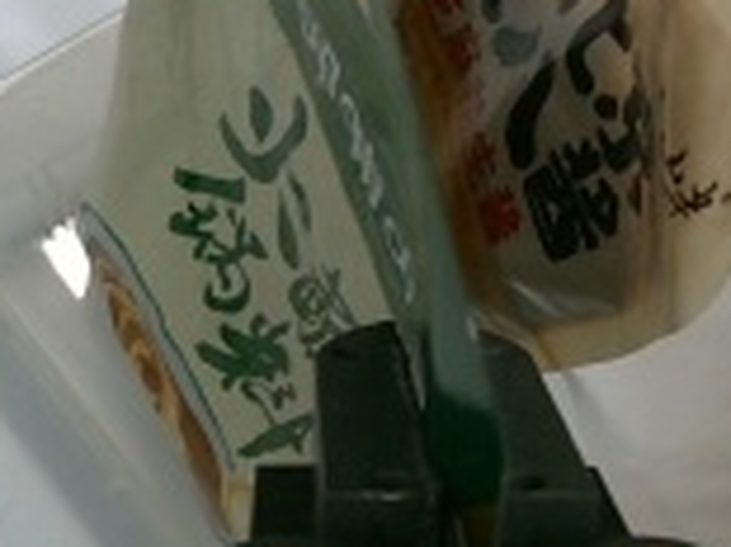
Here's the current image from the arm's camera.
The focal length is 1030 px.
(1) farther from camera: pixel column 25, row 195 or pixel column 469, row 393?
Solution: pixel column 25, row 195
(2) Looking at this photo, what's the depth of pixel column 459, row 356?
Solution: 8.8 centimeters
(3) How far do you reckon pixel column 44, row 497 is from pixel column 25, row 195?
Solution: 7.0 centimeters
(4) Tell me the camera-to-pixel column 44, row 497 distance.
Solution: 22.1 centimeters
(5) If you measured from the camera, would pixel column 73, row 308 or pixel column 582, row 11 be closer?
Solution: pixel column 582, row 11
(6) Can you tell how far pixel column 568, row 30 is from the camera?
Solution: 14.3 centimeters
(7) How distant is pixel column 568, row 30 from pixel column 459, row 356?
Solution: 7.1 centimeters
